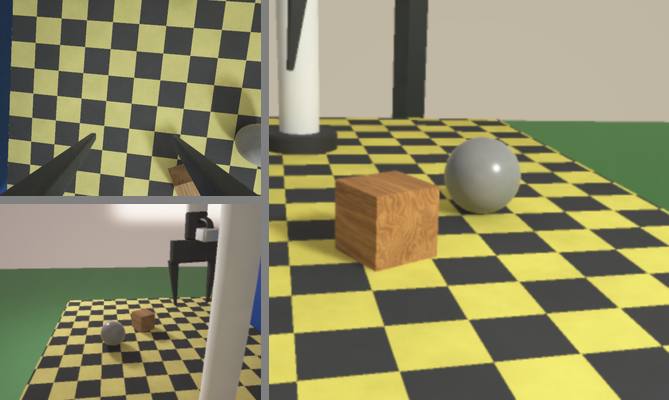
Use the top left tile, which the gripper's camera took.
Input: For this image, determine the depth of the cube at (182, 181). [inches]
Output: About 9.3 in from the camera.
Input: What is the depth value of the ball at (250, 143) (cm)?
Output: Close to 22.3 cm.
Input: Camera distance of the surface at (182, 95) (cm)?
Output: Roughly 27.3 cm.
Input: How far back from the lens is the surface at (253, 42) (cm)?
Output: 25.9 cm, roughly.
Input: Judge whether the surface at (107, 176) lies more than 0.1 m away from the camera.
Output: yes
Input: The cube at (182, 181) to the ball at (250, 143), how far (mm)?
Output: Somewhere around 117 mm.
